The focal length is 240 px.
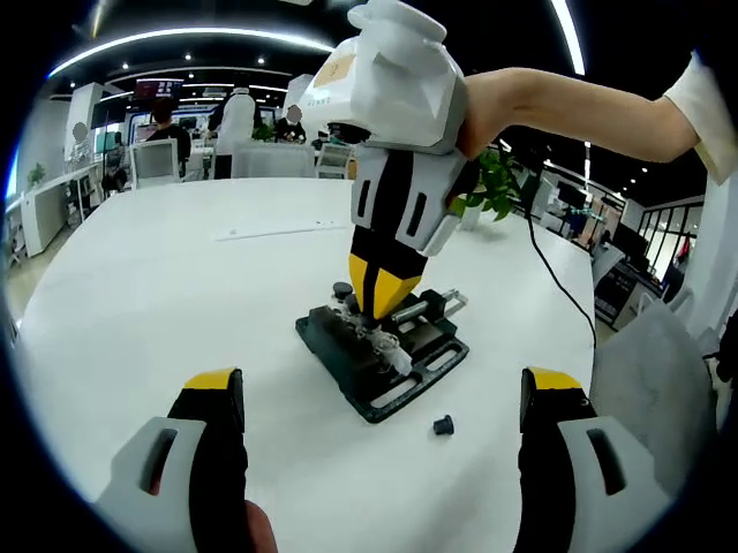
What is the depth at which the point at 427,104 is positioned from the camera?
3.29 inches

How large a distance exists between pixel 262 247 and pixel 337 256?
14.1 centimetres

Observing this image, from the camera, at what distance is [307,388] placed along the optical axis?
19.0cm

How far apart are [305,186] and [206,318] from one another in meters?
0.789

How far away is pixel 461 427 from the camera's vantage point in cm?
17.6

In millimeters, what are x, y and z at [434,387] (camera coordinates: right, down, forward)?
(56, 119, 217)

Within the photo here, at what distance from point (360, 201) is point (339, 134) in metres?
0.072

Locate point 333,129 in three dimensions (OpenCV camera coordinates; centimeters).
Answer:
(-2.0, -6.5, 10.0)

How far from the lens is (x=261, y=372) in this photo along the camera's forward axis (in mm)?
191

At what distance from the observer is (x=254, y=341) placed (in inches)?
8.69

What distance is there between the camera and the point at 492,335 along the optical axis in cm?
31.1

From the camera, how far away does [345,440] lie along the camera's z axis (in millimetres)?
153

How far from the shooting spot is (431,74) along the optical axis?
77mm

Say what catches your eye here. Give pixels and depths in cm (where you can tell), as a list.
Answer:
- dark metal vise (398,375)
- loose dark rubber stopper (444,425): 16.7 cm

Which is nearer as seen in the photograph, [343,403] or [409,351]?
[343,403]

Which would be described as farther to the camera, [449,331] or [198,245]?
[198,245]

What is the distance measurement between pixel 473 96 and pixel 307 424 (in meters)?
0.253

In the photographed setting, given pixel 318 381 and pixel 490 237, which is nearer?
pixel 318 381
